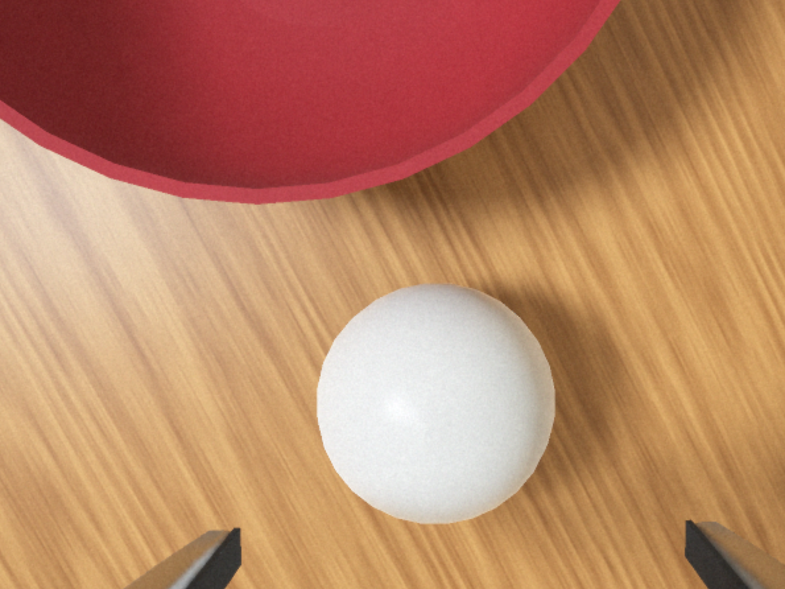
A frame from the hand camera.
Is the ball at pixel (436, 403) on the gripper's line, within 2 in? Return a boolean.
True
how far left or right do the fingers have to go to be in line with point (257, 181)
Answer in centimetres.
4.4 cm to the left
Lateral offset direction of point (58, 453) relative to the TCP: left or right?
Left
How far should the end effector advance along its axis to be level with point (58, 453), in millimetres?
~62 mm
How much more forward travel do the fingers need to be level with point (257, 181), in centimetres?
~1.2 cm
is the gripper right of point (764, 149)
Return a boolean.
False
